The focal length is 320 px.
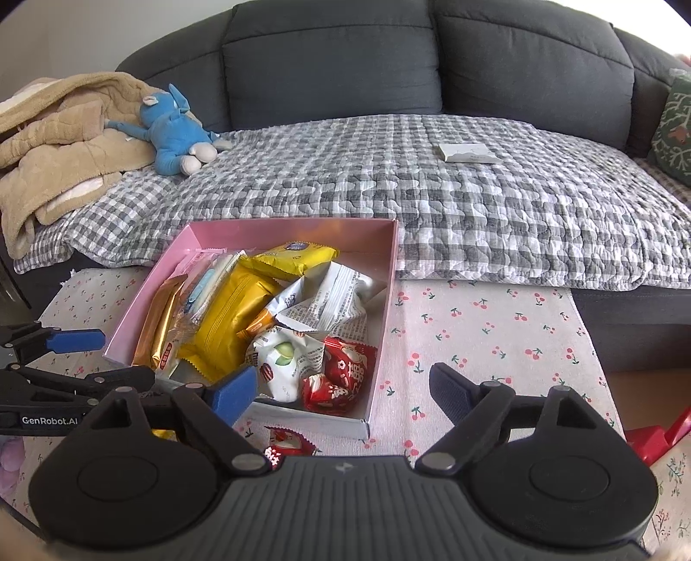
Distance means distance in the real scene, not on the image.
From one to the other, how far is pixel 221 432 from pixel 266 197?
0.372m

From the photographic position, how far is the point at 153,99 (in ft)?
1.980

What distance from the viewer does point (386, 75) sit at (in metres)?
0.643

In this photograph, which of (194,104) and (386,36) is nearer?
(386,36)

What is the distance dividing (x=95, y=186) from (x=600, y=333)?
3.423 ft

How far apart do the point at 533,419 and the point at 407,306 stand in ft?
0.792

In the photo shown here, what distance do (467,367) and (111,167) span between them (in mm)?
842

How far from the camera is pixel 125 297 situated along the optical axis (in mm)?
380

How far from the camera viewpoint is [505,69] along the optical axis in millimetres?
558

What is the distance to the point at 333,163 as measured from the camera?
44.0 centimetres

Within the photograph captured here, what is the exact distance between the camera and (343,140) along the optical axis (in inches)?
22.11

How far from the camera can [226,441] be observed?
63mm

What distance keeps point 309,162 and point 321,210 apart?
0.162 meters

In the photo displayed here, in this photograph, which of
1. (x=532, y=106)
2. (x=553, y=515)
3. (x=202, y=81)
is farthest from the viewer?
(x=202, y=81)

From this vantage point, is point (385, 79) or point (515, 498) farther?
point (385, 79)

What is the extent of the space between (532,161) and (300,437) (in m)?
0.478

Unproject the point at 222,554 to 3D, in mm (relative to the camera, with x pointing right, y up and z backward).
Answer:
(-17, -38, -32)

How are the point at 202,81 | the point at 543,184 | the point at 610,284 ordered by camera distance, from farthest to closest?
1. the point at 202,81
2. the point at 543,184
3. the point at 610,284

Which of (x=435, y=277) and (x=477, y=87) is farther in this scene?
(x=477, y=87)

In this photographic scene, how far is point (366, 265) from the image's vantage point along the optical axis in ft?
1.059

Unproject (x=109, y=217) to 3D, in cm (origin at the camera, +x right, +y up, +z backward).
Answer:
(-43.9, 14.3, -47.6)

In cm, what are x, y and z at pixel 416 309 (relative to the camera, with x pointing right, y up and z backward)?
(7.2, -1.6, -30.9)

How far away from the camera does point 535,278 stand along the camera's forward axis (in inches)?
11.89
